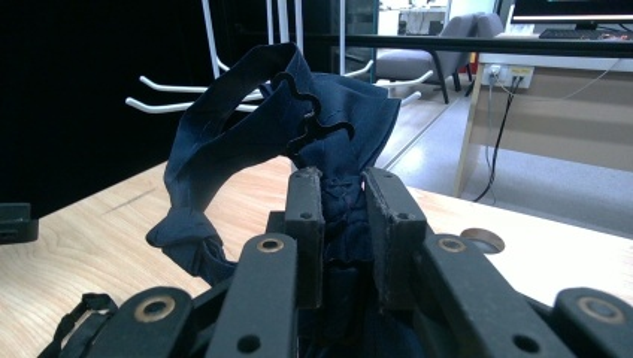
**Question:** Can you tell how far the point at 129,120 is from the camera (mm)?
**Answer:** 1159

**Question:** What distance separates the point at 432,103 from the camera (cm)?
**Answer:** 295.7

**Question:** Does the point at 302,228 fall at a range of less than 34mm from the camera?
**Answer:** No

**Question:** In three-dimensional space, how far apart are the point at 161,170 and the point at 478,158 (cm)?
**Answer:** 151.9

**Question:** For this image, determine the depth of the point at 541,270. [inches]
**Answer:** 13.4

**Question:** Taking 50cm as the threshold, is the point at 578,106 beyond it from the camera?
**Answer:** Yes

